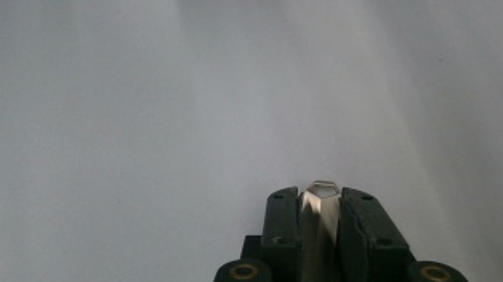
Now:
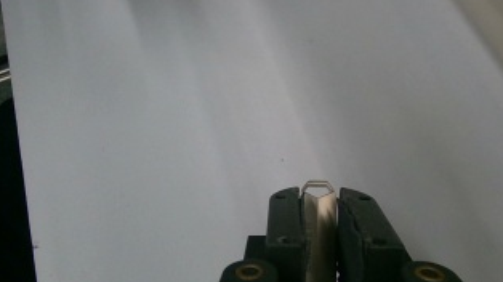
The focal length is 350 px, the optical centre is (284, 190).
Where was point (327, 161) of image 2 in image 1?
[477, 260]
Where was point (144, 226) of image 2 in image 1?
out of view
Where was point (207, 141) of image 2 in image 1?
hidden
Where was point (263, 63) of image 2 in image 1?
[368, 91]
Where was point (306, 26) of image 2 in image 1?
[432, 41]
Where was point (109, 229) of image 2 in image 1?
out of view
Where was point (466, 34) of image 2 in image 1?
out of view
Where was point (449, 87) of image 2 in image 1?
out of view
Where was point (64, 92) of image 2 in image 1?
[65, 107]
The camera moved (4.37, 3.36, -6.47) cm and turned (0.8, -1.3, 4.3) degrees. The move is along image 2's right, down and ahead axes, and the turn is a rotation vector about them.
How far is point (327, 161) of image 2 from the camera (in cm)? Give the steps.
Same point in image 1: (477, 260)
Lens distortion: small
With the camera's turn undone = (477, 260) rotated by (-0.8, 1.3, -4.3) degrees = (493, 251)
Shift in x = 493 - 327 = 166 px
Pixels from centre = 493 - 284 = 209 px
Depth = (focal length * move right - pixels from centre * move ahead) / shift = (350 * 4.37 - 209 * (-6.47)) / 166 = (1529.5 - (-1352.23)) / 166 = 2881.73 / 166 = 17.4 cm
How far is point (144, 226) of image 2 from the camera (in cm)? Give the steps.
Same point in image 1: out of view, so can't triangulate
Depth ~ 17.3 cm
